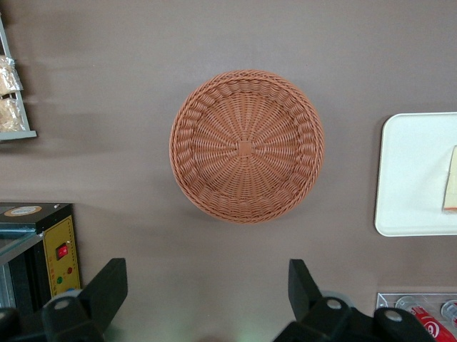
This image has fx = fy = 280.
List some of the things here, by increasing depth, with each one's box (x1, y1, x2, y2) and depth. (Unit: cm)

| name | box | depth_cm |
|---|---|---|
| black toaster oven | [0, 202, 81, 314] | 50.4 |
| plastic wrapped bread | [0, 98, 25, 132] | 54.4 |
| gray rack | [0, 14, 36, 141] | 55.8 |
| round wicker basket | [170, 70, 324, 224] | 56.6 |
| white tray | [375, 113, 457, 237] | 57.2 |
| red soda can | [395, 296, 457, 342] | 63.9 |

